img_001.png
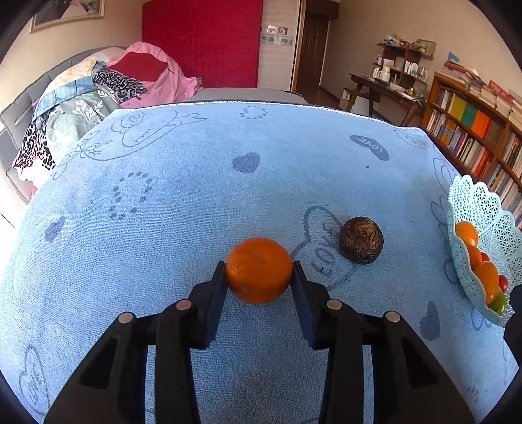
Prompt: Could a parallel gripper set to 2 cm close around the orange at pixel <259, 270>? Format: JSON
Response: {"answer": false}

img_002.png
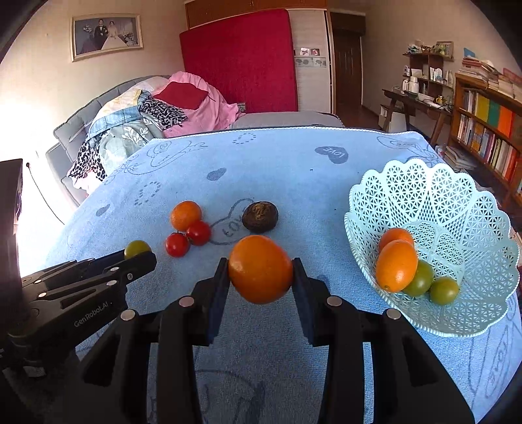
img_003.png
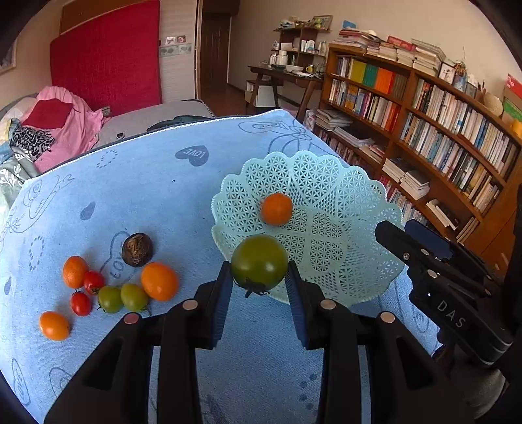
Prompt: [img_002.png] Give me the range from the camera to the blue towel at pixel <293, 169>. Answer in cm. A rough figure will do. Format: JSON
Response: {"answer_cm": 32}

